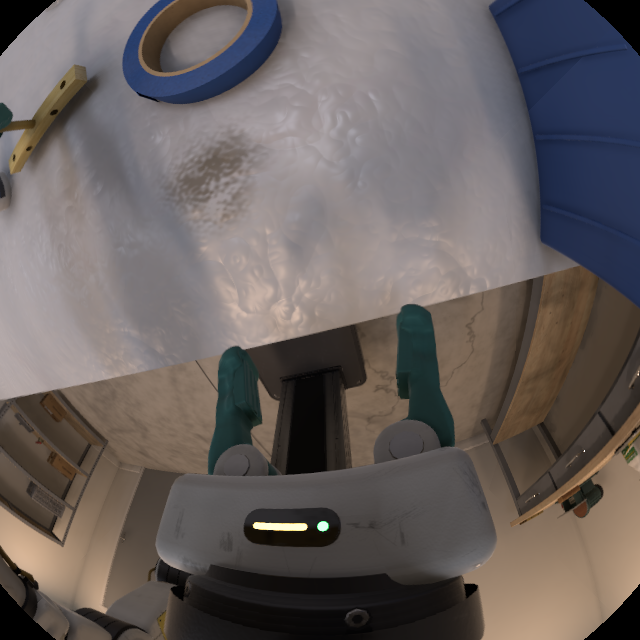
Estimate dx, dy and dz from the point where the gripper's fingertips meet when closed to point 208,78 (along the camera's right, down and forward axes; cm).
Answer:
(-6.6, -15.2, -3.7)

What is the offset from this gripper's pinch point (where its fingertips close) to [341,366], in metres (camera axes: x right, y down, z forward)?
(0.077, 0.157, 0.770)

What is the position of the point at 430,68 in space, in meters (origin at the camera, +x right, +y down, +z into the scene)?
(0.075, -0.172, 0.096)

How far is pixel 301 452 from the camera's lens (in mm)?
634

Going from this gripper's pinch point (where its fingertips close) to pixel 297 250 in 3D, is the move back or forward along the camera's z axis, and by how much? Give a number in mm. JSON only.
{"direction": "forward", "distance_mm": 48}

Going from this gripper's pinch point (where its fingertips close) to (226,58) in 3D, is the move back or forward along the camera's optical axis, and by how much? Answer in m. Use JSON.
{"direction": "back", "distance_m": 0.043}

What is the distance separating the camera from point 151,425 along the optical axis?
1.612 meters

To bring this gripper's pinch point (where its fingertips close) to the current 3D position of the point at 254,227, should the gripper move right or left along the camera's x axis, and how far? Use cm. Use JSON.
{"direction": "left", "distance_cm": 4.7}

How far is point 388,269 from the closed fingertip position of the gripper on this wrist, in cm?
8.9

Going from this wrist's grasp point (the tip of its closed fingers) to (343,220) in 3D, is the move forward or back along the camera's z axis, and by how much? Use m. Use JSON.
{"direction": "forward", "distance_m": 0.037}

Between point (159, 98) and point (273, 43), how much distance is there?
0.081 meters

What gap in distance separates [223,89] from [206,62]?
25 millimetres

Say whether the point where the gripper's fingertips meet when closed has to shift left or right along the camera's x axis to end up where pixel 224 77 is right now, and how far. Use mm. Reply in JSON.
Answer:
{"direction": "left", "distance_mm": 58}

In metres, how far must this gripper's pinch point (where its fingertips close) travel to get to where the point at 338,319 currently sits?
0.080

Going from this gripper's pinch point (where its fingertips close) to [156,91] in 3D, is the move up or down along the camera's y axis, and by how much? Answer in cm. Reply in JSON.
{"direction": "up", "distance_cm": 15.5}

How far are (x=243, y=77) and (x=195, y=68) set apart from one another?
0.033m

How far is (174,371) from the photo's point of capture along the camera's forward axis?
1.262m

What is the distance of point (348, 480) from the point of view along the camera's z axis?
41 mm

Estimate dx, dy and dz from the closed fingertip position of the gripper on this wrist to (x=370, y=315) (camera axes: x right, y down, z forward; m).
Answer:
(0.039, -0.015, 0.076)

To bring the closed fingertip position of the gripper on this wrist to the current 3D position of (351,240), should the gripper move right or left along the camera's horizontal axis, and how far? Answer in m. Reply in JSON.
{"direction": "right", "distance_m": 0.021}
